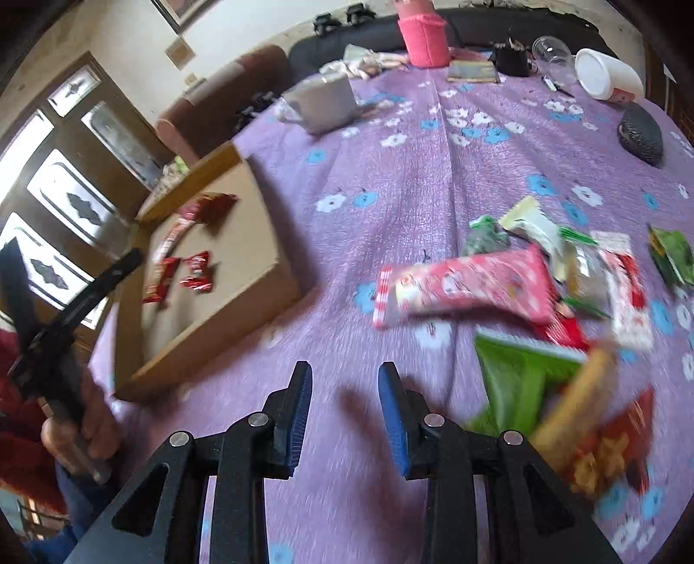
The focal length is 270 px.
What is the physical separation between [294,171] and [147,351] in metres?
0.250

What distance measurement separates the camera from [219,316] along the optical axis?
15.2 cm

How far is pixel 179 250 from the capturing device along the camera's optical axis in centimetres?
27.3

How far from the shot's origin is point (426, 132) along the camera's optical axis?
0.702ft

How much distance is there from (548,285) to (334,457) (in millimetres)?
137

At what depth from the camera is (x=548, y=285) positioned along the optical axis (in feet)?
0.320

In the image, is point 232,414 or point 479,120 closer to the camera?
point 232,414

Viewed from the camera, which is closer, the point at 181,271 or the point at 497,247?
the point at 497,247

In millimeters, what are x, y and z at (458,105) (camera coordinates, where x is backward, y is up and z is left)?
(-221, 218, -130)

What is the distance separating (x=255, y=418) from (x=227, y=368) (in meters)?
0.113

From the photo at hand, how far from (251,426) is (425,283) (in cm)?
9.8

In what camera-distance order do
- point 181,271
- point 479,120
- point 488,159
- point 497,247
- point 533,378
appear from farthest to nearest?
point 181,271 > point 479,120 > point 488,159 > point 497,247 > point 533,378

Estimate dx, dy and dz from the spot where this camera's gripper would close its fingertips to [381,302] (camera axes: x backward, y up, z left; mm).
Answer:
(-24, 35, -21)

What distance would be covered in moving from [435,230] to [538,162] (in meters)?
0.120

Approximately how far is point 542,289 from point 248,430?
0.130 meters

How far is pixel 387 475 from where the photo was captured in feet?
0.356

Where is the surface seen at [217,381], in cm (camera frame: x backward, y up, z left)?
(-17.3, -6.0, 9.2)

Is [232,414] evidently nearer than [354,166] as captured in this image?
Yes

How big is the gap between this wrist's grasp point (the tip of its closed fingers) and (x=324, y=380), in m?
0.021

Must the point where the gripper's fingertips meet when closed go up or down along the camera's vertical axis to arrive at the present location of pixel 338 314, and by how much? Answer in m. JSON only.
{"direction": "up", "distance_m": 0.027}

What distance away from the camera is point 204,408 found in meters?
0.166

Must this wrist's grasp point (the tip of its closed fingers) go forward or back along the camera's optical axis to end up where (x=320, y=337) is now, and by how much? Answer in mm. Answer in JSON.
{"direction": "forward", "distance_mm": 29}

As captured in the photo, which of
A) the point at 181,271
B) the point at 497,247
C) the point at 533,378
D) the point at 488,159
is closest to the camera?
the point at 533,378

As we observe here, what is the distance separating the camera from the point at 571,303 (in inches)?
3.78

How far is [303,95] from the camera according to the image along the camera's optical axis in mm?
234

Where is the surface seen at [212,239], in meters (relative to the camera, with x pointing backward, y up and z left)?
(-0.255, 0.063, 0.139)

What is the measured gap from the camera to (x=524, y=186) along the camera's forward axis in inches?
5.85
